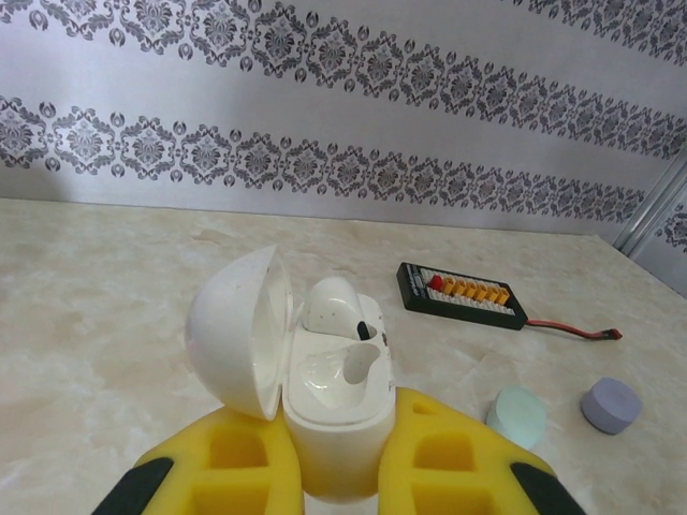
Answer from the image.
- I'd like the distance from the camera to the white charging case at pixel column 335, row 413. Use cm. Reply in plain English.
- The z-distance from the camera to the white charging case at pixel column 335, row 413 is 6.9 centimeters.
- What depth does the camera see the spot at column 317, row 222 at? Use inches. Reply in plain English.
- The distance between the lens and the spot at column 317, row 222 is 22.3 inches.
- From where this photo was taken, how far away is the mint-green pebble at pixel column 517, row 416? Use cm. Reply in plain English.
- From the lens, the mint-green pebble at pixel column 517, row 416 is about 33.8 centimeters away.
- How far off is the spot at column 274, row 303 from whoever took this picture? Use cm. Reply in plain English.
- Relative to the camera, the spot at column 274, row 303 sits at a depth of 8.2 centimeters.
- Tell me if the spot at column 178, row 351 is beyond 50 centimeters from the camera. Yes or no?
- No.
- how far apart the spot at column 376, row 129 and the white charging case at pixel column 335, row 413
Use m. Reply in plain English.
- The distance separating the spot at column 376, row 129 and the white charging case at pixel column 335, row 413 is roughly 0.501 meters.
